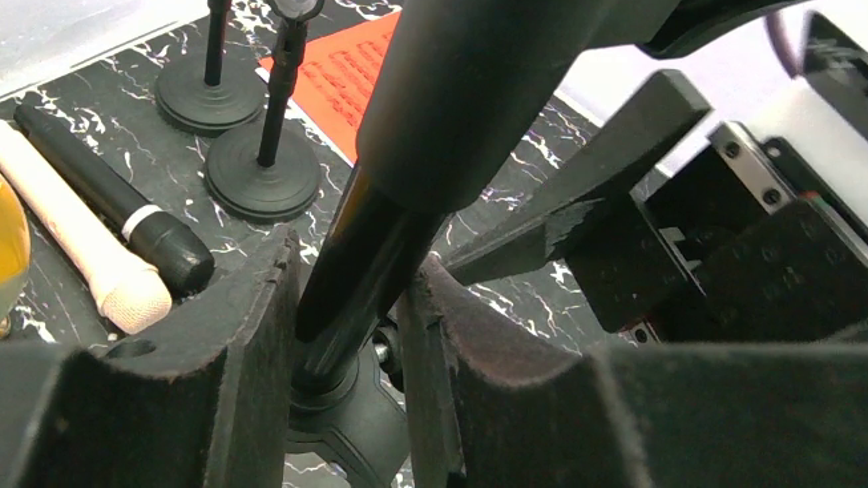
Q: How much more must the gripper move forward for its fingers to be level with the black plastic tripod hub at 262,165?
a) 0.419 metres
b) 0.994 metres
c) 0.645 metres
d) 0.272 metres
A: d) 0.272 metres
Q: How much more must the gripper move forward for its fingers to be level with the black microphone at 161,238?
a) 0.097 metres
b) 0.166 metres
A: b) 0.166 metres
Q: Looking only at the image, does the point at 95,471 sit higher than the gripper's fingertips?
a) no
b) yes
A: a) no
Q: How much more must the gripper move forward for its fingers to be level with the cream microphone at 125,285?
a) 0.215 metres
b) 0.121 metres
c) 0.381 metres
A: b) 0.121 metres
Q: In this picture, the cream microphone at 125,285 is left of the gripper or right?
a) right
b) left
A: b) left
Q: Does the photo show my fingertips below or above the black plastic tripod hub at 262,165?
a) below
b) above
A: a) below
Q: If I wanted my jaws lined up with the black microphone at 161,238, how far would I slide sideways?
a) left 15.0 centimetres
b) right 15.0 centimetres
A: a) left 15.0 centimetres
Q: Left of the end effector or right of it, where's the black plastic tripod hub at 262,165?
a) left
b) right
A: a) left
